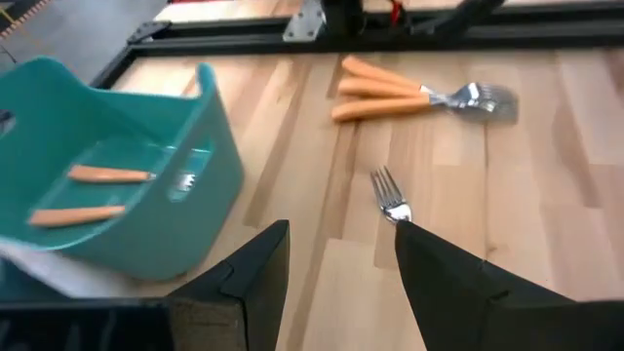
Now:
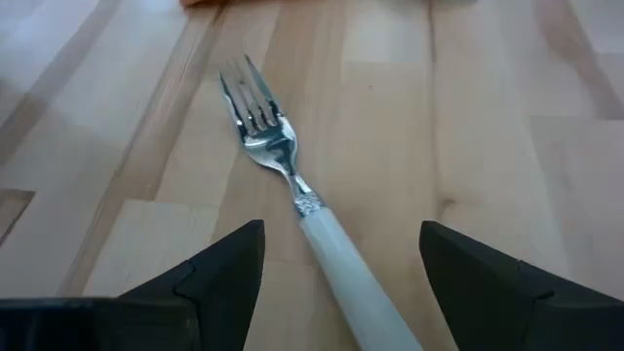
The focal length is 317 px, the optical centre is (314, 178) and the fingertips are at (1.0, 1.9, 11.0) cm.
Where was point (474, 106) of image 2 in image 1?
[510, 195]
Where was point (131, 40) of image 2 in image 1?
[308, 145]
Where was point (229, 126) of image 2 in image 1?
[375, 201]
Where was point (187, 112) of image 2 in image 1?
[350, 192]
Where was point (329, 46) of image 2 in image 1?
[424, 154]
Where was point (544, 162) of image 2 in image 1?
[548, 229]
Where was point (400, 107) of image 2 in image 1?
[467, 195]
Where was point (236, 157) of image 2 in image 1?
[380, 217]
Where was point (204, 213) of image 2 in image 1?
[367, 248]
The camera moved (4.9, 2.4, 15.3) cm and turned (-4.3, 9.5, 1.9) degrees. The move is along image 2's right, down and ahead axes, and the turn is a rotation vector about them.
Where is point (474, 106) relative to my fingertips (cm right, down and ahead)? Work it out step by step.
In image 1: (510, 195)
Lens distortion: small
Without the rotation = (510, 195) rotated by (4.3, -9.5, -1.9) degrees = (444, 166)
Disparity in y = 166 - 106 = 60 px
Pixels from centre = 166 - 178 = -12 px
Depth = (focal length · move down - pixels from centre · move ahead) / disparity = (317 · 2.4 - (-12) · 15.3) / 60 = (760.8 - (-183.6)) / 60 = 944.4 / 60 = 15.7 cm
Right of the camera = (x - centre x) · depth / focal length = (474 - 314) · 15.7 / 317 = 7.9 cm
Down from the camera = (y - centre y) · depth / focal length = (106 - 178) · 15.7 / 317 = -3.6 cm
From the fingertips = (right, down, depth) - fingertips = (7.9, -3.6, 15.7) - (1.0, 1.9, 11.0) = (6.9, -5.5, 4.7) cm
Would closing now pinch that exact spot? no
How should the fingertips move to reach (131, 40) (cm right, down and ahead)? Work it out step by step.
In image 1: (308, 145)
Lens distortion: small
Without the rotation = (308, 145) rotated by (4.3, -9.5, -1.9) degrees = (253, 121)
Disparity in x = 253 - 131 = 122 px
Pixels from centre = 253 - 314 = -61 px
Depth = (focal length · move right - pixels from centre · move ahead) / disparity = (317 · 4.9 - (-61) · 15.3) / 122 = (1553.3 - (-933.3)) / 122 = 2486.6 / 122 = 20.4 cm
Right of the camera ≈ -12.0 cm
Down from the camera ≈ -9.0 cm
From the fingertips = (right, down, depth) - fingertips = (-12.0, -9.0, 20.4) - (1.0, 1.9, 11.0) = (-13.0, -10.9, 9.4) cm
Would closing now pinch that exact spot? no
